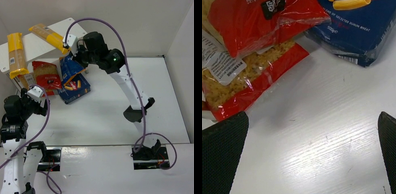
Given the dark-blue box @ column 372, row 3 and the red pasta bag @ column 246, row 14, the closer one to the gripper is the red pasta bag.
